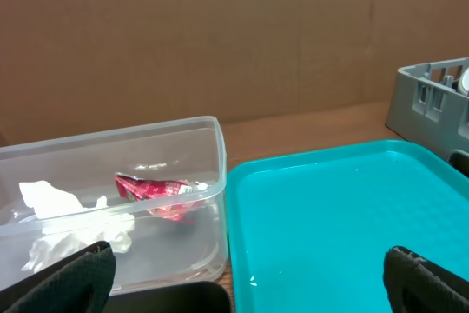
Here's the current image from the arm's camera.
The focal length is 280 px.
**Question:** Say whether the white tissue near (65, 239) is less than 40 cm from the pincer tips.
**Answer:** Yes.

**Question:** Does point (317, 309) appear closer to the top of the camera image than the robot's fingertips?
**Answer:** No.

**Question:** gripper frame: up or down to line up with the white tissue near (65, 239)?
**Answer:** Down.

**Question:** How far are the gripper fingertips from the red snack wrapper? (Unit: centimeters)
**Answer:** 30.5 cm.

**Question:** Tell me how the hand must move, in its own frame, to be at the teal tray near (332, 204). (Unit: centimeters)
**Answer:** Right by 10.4 cm, then down by 14.0 cm, then forward by 22.7 cm.

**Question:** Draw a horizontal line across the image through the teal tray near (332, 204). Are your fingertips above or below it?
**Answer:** Below.

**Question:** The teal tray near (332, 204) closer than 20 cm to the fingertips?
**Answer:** No.

